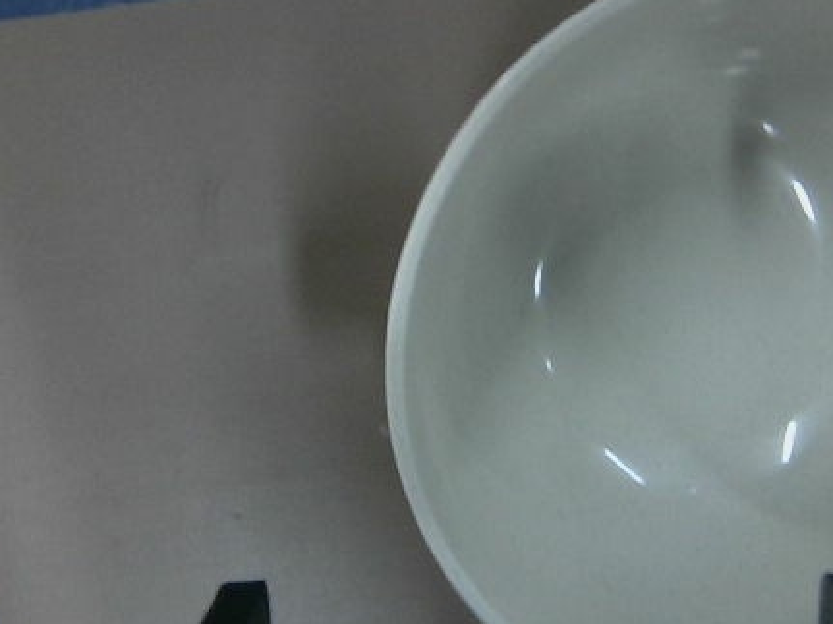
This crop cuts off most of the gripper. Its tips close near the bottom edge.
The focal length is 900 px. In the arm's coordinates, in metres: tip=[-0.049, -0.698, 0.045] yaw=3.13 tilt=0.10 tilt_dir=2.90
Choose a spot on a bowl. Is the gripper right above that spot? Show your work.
Bowl: at (737, 325)
Where the gripper would land: (502, 491)
Error right in the picture ~ 0.056 m
Error up in the picture ~ 0.038 m
Picture right, in the arm's axes = (cos(yaw), sin(yaw)) = (cos(3.13), sin(3.13)) = (-1.000, 0.012)
Picture up, in the arm's axes = (-sin(yaw), cos(yaw)) = (-0.012, -1.000)
Move = error right * picture right + error up * picture up = 0.056 * (-1.000, 0.012) + 0.038 * (-0.012, -1.000) = (-0.056, -0.037) m
Target = tip + move = (-0.049, -0.698) + (-0.056, -0.037) = (-0.105, -0.735) m
Distance to move = sqrt((-0.056)**2 + (-0.037)**2) = 0.067 m
Lined up (within 0.02 m)? 0.067 >= 0.02, so no
